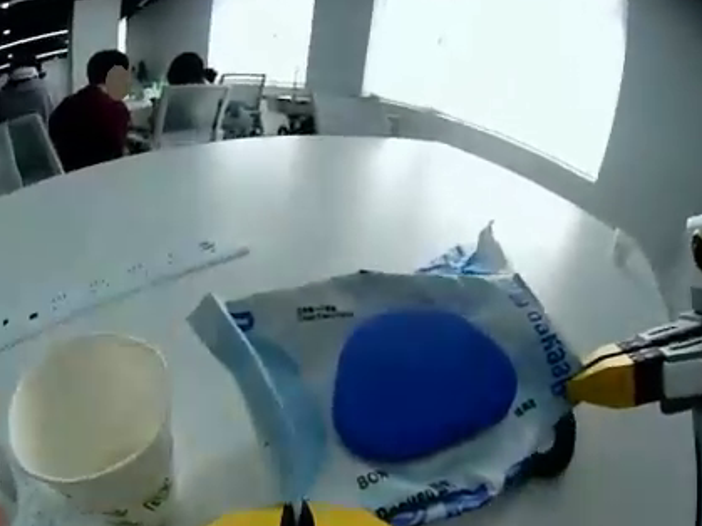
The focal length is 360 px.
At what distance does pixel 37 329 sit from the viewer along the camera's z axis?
0.229 metres

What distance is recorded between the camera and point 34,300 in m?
0.261

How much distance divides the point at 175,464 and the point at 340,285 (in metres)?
0.141

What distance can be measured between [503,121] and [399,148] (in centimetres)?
163.4

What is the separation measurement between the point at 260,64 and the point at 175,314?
410.9 centimetres

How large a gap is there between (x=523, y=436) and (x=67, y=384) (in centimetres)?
23.2

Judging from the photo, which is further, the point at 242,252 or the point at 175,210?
the point at 175,210

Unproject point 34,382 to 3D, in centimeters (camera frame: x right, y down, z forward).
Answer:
(-13.9, 4.5, 10.3)

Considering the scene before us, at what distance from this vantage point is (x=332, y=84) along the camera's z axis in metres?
3.128

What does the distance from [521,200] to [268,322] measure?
2.601 ft

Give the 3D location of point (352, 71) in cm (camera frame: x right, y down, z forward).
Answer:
(5.7, -178.6, 294.6)

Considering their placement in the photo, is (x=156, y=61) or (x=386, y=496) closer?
(x=386, y=496)

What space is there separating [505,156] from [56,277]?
95.42 inches

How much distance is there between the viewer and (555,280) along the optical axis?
0.444 metres

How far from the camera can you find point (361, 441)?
0.421 ft

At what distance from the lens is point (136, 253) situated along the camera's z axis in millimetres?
350

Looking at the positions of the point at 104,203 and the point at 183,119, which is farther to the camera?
the point at 183,119

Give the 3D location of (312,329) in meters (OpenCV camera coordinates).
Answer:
(-0.017, 0.029, 0.155)

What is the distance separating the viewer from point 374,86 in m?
2.895

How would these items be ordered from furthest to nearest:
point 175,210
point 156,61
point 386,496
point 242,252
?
1. point 156,61
2. point 175,210
3. point 242,252
4. point 386,496

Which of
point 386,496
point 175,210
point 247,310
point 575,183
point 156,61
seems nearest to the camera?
point 386,496

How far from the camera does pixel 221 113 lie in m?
2.030

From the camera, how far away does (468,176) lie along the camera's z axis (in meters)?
0.837
